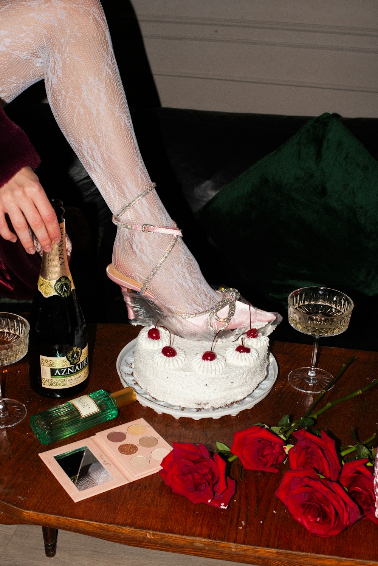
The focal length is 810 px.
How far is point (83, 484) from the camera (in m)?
1.063
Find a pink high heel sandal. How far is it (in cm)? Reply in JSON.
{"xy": [181, 322], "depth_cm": 134.8}
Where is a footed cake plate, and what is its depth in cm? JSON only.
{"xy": [190, 412], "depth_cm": 117.4}
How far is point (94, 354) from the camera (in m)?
1.342
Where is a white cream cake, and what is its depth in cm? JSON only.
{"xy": [197, 369], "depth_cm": 118.2}
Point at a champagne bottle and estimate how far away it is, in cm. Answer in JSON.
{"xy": [58, 327], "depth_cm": 121.8}
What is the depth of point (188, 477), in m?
1.024
